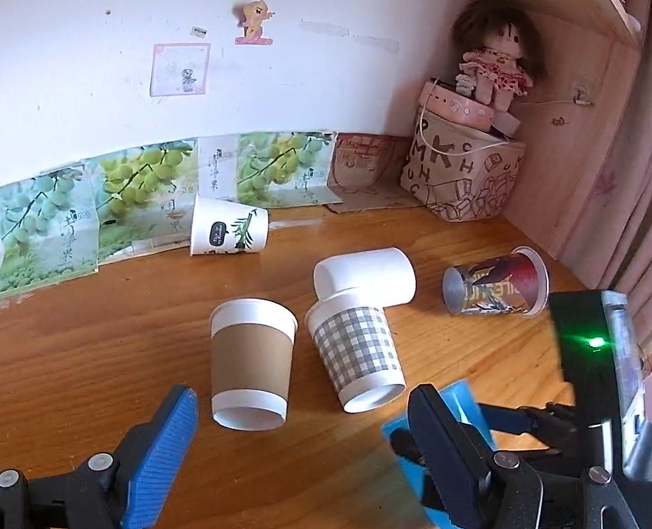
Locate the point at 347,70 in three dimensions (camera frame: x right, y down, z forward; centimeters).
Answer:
(3.7, -29.5, 47.2)

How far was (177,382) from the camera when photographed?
0.864 feet

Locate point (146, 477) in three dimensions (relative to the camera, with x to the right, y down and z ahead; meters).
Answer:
(-0.043, 0.051, 0.065)

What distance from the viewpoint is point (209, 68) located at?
37.6 centimetres

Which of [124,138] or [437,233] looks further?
[437,233]

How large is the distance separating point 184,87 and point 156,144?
0.084 metres

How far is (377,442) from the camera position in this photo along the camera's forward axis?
25.3 cm

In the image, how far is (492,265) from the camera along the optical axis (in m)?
0.369

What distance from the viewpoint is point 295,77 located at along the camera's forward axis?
0.443 meters

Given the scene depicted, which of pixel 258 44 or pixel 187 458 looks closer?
pixel 187 458

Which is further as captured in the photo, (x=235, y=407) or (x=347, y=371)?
(x=347, y=371)

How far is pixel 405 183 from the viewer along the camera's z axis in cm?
64.3

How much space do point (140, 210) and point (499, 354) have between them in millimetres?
501

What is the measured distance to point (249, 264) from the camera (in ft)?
1.318

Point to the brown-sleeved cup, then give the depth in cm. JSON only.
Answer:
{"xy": [250, 368], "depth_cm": 22.7}

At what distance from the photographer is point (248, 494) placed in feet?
0.664

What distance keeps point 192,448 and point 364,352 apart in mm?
150

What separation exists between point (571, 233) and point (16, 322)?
84.9 centimetres
